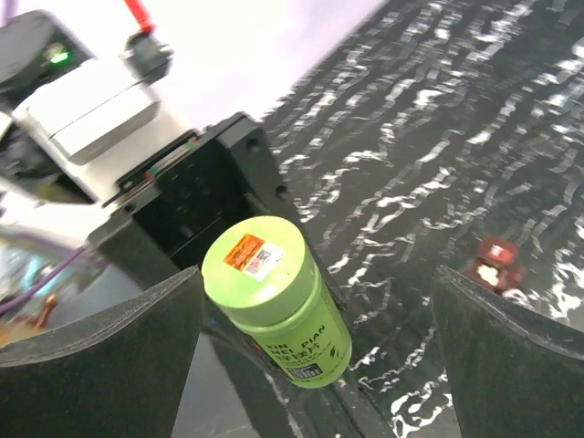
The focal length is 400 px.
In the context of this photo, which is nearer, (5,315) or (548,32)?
(548,32)

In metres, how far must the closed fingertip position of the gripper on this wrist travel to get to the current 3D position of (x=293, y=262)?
0.025

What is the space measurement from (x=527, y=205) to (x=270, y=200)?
0.394 metres

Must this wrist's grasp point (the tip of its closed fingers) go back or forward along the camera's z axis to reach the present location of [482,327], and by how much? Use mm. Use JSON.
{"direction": "back", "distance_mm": 52}

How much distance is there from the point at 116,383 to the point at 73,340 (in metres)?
0.014

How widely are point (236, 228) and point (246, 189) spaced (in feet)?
0.123

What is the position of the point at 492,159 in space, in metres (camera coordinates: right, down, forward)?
(0.274, -0.082, 0.521)

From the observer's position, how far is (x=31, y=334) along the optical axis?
771 mm

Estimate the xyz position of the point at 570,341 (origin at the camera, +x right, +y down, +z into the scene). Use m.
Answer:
(0.055, 0.024, 0.073)

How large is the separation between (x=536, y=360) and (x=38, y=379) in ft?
0.285

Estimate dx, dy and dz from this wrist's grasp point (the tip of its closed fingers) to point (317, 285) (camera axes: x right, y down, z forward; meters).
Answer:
(0.002, 0.011, 0.037)

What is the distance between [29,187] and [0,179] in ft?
0.081

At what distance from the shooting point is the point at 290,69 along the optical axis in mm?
808

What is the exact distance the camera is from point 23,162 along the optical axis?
29.0 cm

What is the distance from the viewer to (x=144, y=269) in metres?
0.198

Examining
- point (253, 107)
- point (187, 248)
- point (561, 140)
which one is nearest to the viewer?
point (187, 248)

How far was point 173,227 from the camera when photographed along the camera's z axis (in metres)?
0.225

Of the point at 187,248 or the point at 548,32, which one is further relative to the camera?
the point at 548,32

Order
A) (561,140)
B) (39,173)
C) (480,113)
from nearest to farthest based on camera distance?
(39,173) → (561,140) → (480,113)

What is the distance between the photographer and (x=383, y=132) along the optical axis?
635mm

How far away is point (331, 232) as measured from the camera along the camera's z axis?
60.1 centimetres

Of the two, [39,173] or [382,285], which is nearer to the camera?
[39,173]

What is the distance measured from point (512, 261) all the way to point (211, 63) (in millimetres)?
595

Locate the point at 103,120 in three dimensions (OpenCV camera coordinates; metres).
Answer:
(-0.070, -0.037, 0.154)

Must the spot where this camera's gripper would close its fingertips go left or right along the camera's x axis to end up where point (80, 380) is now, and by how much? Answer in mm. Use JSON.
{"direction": "left", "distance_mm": 48}

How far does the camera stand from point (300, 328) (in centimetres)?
18.5

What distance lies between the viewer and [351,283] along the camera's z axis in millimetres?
546
